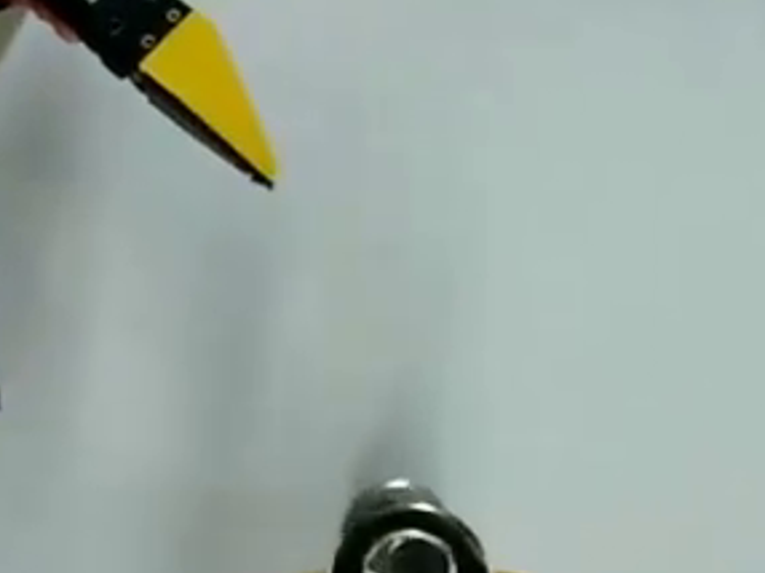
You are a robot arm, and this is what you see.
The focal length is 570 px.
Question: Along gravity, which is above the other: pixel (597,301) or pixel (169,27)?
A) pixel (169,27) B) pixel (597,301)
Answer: A)

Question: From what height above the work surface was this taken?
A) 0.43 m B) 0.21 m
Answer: B)

